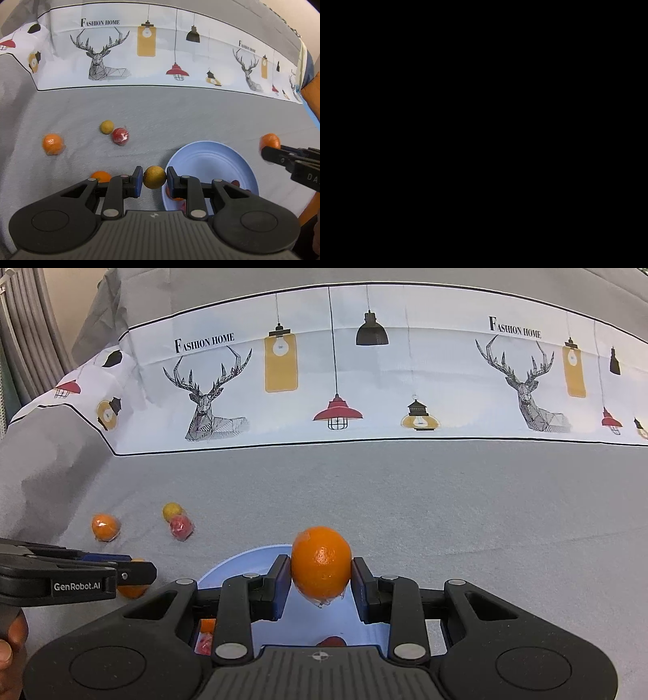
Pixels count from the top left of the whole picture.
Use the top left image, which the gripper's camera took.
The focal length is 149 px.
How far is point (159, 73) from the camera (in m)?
0.439
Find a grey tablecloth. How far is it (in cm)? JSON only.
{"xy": [180, 112], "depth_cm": 35.8}
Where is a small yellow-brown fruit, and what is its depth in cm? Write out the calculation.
Location: (154, 177)
Edge pixels: (154, 165), (154, 189)
Size in pixels = 189 - 165 = 24 px
Physical size ≈ 2.4 cm
Distance = focal length · physical size / size in pixels = 149 · 2.4 / 24 = 14.9 cm
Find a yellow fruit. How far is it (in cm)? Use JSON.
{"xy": [107, 126], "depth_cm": 27.4}
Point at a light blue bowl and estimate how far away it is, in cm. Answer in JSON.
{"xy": [210, 160], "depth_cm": 28.0}
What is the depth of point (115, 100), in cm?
34.4
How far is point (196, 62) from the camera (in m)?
0.478
